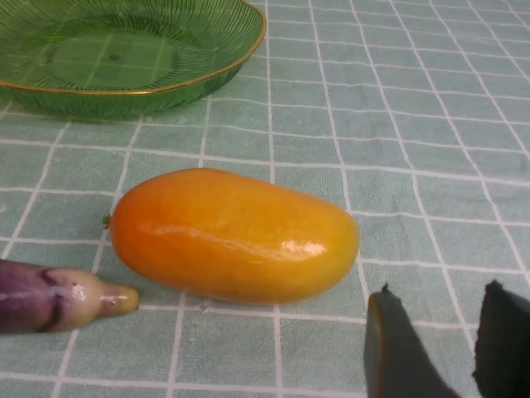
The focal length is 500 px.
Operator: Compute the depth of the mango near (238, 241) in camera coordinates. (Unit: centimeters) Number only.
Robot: 21.1
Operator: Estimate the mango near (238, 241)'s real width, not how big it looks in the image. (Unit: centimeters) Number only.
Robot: 5.9
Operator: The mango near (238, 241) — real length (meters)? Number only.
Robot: 0.112
